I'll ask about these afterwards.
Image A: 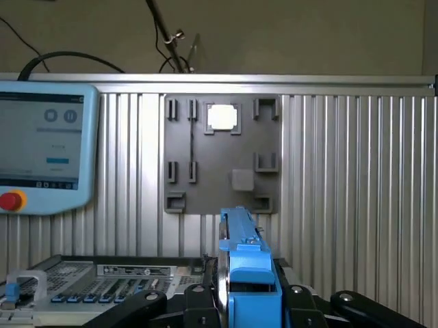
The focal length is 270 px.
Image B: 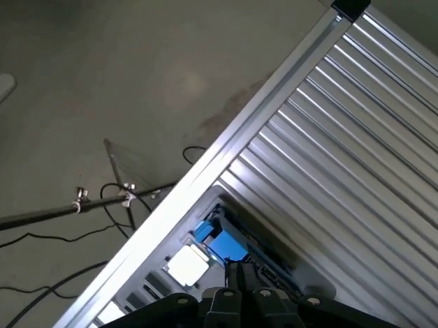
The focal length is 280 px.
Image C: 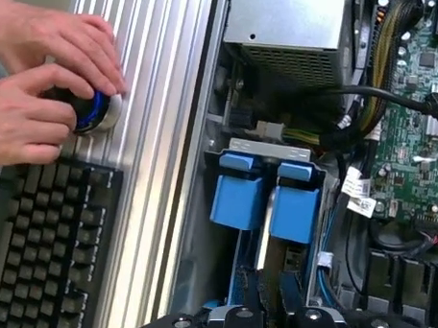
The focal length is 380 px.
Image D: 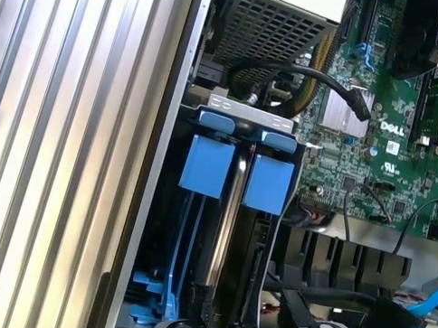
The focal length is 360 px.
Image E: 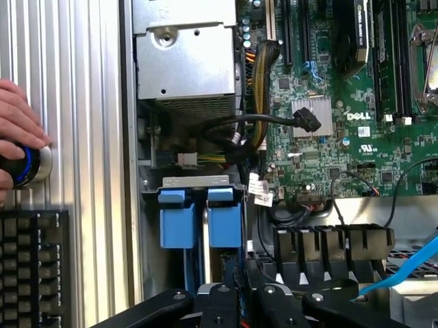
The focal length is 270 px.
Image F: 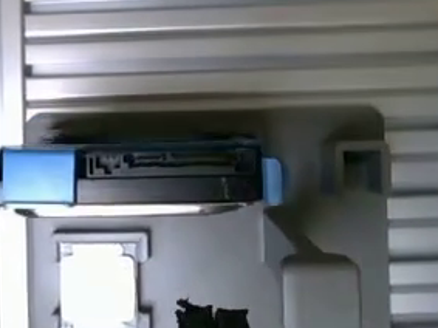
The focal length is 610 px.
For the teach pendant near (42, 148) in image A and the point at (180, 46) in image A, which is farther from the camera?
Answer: My answer is the point at (180, 46) in image A.
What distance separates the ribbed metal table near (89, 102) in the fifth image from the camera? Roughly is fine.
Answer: Estimated at 35 cm.
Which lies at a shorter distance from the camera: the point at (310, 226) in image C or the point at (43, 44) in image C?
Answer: The nearer one is the point at (310, 226) in image C.
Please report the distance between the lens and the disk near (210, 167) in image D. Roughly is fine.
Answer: Looks like 17 cm.
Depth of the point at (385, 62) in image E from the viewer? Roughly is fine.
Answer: Somewhere near 29 cm.
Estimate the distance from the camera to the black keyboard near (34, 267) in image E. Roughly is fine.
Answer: Looks like 32 cm.
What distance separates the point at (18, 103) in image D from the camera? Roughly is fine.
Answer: Close to 30 cm.
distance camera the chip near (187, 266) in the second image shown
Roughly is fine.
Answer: Roughly 35 cm from the viewpoint.
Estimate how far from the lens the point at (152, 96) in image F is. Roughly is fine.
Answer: I'd estimate 37 cm.
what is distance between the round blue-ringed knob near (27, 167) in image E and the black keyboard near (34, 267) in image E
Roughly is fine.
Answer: approx 12 cm
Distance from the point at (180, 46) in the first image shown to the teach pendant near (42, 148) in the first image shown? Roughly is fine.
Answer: About 106 cm apart.
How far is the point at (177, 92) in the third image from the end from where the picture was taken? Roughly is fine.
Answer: Maybe 15 cm.
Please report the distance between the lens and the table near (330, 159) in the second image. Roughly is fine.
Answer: Depth: 37 cm.
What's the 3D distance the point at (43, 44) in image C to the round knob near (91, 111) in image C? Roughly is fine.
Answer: ~8 cm
